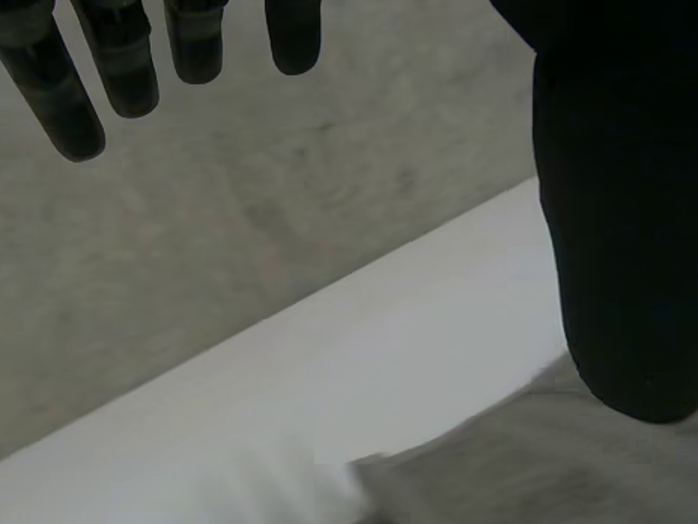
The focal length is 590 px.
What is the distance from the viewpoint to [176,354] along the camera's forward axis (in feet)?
2.075

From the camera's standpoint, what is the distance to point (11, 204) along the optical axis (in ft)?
1.817

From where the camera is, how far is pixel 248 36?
64.0 cm

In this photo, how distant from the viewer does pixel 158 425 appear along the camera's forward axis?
500 millimetres

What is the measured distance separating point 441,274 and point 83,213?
368 millimetres

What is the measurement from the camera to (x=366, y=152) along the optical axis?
711mm

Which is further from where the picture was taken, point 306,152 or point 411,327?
point 306,152

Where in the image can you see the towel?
(555, 520)

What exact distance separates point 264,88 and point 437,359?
0.365 metres

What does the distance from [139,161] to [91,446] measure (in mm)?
285

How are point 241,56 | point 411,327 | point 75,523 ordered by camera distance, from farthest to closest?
point 241,56
point 411,327
point 75,523

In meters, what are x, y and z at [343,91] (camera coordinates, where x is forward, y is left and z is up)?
(0.692, 0.007, 0.195)

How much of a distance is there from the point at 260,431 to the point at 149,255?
10.60 inches

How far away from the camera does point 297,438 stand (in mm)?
405

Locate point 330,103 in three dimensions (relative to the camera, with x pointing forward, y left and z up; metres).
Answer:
(0.686, 0.022, 0.180)

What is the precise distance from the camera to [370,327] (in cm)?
54.9

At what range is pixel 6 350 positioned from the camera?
561 millimetres

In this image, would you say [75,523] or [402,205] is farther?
[402,205]
